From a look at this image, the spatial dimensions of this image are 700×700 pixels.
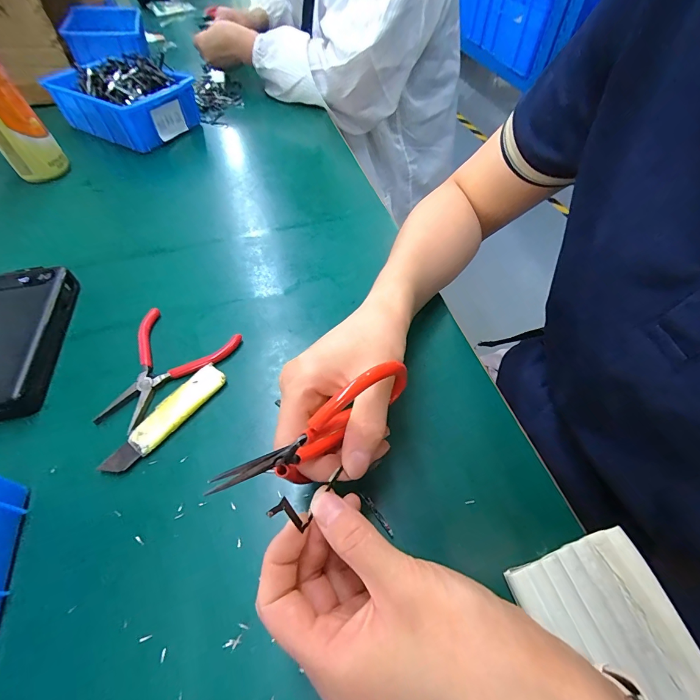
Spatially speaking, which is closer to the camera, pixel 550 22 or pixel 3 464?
pixel 3 464

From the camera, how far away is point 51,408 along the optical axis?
292 mm

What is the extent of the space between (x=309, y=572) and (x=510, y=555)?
0.435ft

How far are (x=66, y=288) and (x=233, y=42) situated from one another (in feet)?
1.90

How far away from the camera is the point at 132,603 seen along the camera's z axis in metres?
0.21

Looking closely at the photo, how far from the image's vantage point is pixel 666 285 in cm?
20.2

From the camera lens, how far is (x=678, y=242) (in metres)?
0.19

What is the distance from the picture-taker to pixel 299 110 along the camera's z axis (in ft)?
2.12

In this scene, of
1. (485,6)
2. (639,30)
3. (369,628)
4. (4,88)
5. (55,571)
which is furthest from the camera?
(485,6)

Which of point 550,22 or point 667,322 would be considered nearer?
point 667,322

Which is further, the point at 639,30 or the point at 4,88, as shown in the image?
the point at 4,88

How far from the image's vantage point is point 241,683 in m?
0.19

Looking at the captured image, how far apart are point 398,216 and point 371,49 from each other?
366 millimetres

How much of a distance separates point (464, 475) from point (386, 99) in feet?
2.14

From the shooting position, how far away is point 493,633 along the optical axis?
0.441ft

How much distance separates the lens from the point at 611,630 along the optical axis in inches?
7.73

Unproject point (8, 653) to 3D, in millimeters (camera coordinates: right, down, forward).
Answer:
(-191, 170, 200)

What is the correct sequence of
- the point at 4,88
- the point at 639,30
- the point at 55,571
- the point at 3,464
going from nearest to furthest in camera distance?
the point at 639,30, the point at 55,571, the point at 3,464, the point at 4,88

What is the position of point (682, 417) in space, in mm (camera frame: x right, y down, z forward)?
(186, 38, 200)

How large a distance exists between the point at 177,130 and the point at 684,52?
622mm

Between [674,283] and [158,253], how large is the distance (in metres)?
0.46

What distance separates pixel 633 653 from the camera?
19.3 cm

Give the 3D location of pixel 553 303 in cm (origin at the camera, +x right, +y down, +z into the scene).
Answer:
(18.3, -4.1, 32.0)
